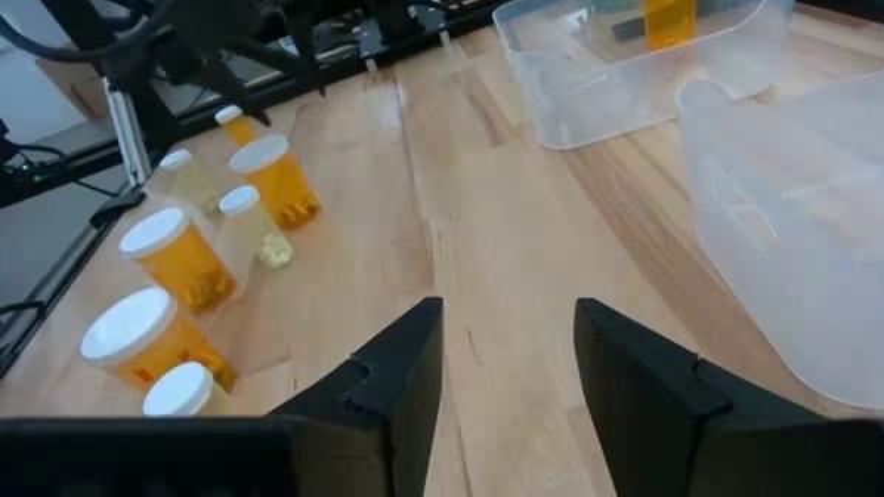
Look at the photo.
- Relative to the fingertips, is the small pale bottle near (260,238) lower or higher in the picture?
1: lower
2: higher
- 2
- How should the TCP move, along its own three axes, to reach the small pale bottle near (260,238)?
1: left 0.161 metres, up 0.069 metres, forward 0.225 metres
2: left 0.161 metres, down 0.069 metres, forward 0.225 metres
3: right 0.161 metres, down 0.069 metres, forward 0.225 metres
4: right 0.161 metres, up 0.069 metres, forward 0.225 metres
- 2
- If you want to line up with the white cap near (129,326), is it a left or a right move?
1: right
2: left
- 2
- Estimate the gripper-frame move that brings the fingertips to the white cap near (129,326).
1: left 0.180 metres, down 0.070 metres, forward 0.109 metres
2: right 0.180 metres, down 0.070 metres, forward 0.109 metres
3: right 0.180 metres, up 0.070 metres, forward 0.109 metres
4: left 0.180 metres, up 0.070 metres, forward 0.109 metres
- 1
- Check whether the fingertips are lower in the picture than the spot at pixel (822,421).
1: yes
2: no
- 2
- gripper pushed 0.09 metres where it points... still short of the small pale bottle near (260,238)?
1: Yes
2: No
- 1
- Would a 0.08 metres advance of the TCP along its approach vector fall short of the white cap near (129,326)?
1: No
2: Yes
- 2
